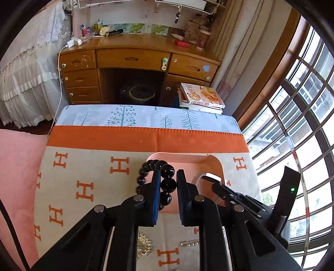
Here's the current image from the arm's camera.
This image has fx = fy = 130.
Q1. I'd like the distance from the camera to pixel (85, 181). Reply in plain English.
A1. The depth is 25 centimeters.

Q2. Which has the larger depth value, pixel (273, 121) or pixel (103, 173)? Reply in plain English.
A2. It would be pixel (273, 121).

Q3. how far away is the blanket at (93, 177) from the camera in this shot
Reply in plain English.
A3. Maybe 26 centimeters.

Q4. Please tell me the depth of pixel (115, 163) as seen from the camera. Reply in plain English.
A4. It's about 29 centimeters away.

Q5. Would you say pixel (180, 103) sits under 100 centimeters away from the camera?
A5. Yes.

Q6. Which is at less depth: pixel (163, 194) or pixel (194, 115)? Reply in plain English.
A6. That would be pixel (163, 194).

